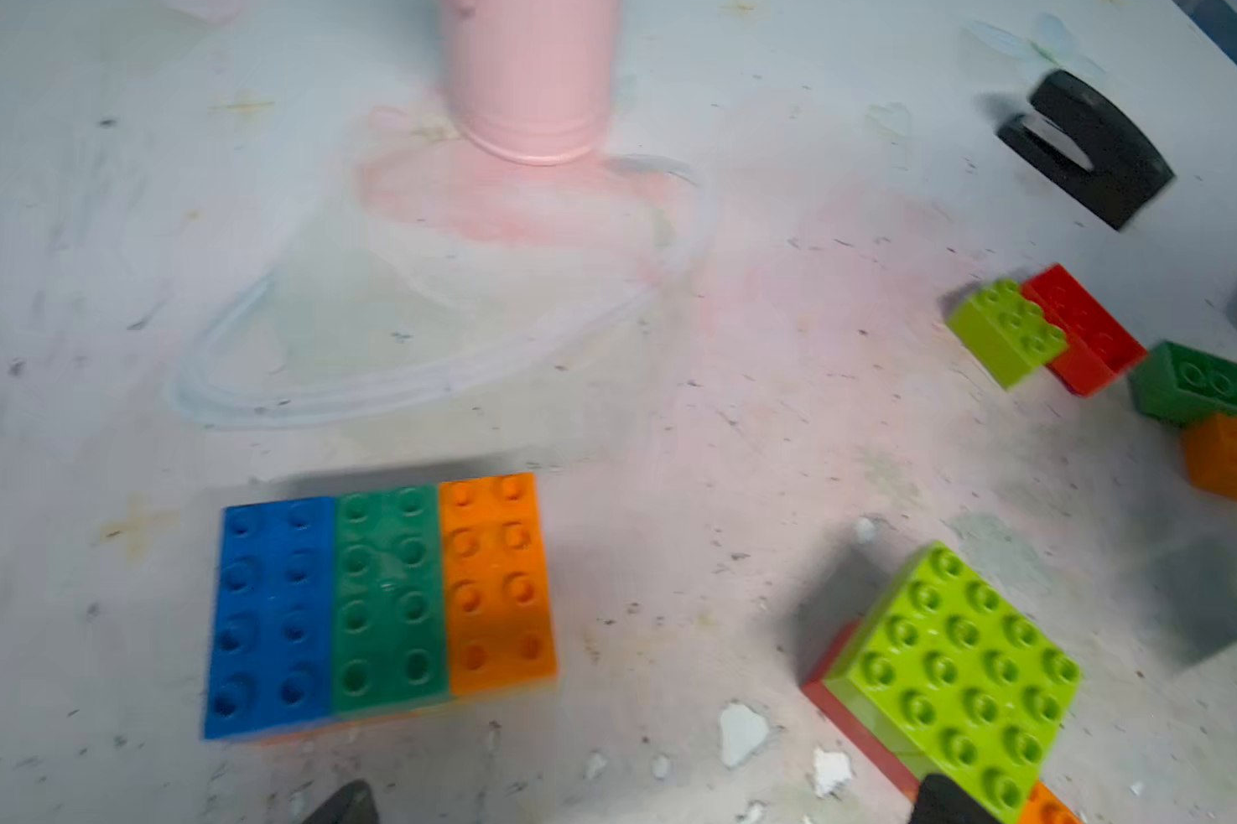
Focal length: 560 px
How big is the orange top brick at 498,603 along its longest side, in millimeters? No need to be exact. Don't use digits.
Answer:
Sixty-three millimetres
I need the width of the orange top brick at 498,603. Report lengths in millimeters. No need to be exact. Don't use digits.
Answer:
Thirty-one millimetres
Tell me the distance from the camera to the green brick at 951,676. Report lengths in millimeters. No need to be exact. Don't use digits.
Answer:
One hundred eighty-seven millimetres
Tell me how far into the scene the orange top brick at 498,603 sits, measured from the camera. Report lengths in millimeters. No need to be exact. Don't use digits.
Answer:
One hundred seventy-five millimetres
